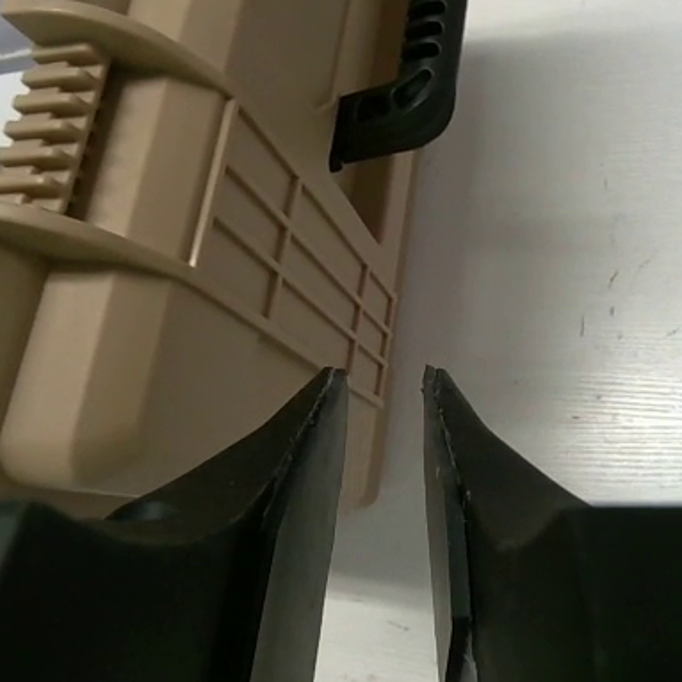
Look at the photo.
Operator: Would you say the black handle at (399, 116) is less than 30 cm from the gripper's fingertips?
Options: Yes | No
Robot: Yes
